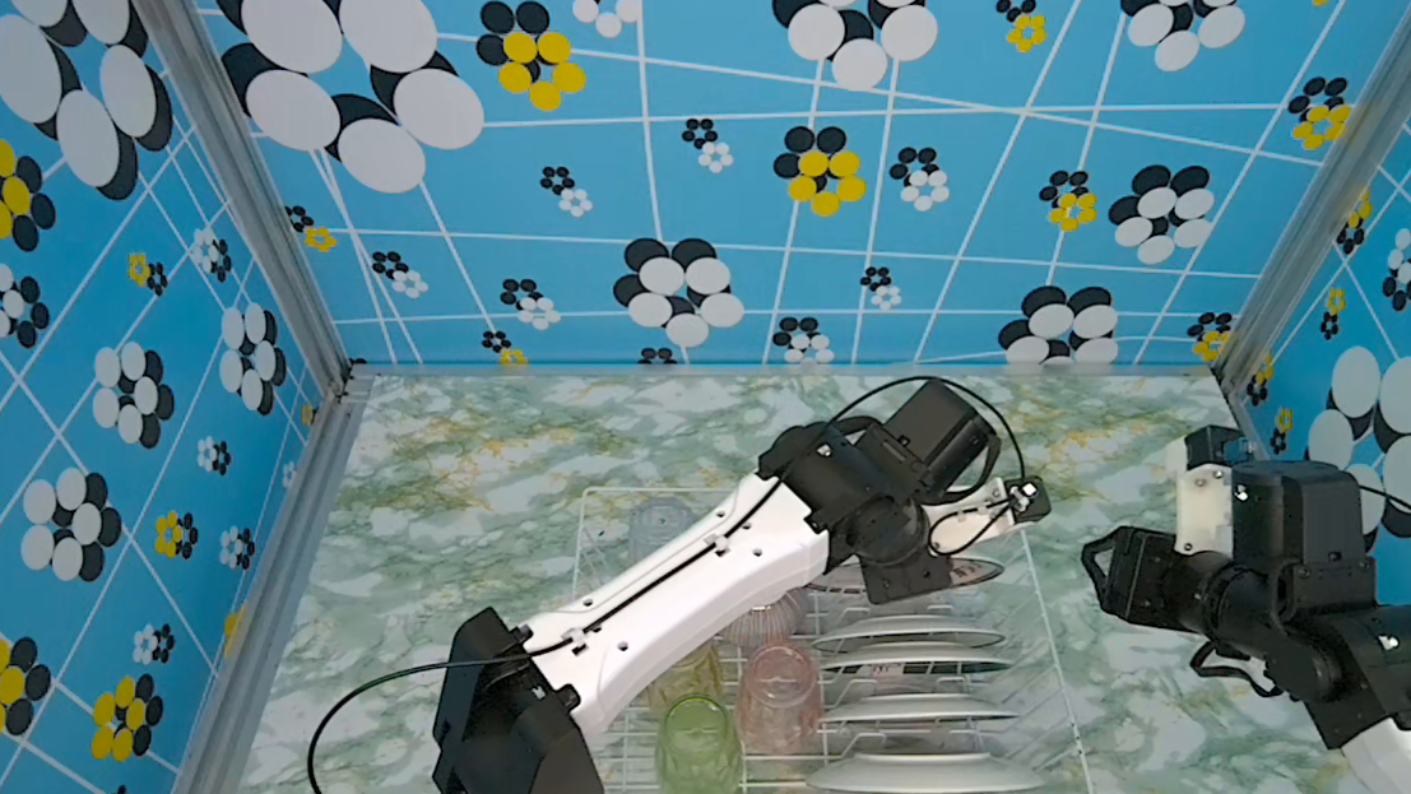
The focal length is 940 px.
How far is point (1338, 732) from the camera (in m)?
0.499
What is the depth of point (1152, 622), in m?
0.660
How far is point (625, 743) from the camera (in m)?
0.894
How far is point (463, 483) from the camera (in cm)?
111.6
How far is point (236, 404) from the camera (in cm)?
105.4
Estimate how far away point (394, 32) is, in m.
0.922
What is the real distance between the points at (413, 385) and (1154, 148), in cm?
92.5
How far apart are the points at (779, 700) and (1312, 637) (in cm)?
43.3
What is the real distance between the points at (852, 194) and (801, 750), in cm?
61.4
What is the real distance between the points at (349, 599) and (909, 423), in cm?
69.2
